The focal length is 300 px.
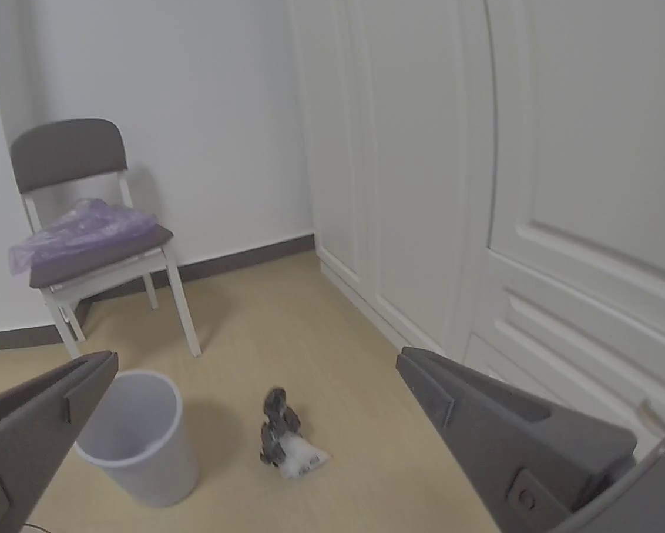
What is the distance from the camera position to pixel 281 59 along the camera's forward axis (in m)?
1.09

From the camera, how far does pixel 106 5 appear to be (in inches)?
26.04

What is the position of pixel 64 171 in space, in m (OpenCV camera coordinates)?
(-0.840, -0.273, 0.689)

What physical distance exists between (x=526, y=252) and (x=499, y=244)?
56mm

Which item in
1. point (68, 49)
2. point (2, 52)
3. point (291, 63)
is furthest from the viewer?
point (291, 63)

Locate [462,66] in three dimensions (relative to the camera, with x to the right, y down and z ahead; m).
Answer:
(0.235, -0.316, 0.439)

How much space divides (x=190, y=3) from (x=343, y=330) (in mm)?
1371

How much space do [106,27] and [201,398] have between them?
4.452 feet

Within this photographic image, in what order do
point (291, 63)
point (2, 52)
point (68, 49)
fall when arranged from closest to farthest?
point (2, 52) < point (68, 49) < point (291, 63)

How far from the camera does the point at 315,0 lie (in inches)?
27.19

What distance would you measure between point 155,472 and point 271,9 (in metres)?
1.54

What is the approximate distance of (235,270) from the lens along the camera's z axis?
4.612 feet

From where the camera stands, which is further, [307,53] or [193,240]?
[193,240]

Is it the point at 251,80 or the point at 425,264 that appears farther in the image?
the point at 251,80

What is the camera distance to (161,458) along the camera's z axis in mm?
434

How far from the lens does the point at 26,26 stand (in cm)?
52.7

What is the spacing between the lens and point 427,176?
0.62 meters

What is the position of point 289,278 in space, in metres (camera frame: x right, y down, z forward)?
(-0.182, 0.054, 1.336)

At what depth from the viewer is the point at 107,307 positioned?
110.4 centimetres

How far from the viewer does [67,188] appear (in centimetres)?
88.9

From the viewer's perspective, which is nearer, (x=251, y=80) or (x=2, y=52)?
(x=2, y=52)

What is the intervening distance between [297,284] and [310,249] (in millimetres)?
295

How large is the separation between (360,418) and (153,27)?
1.48 m
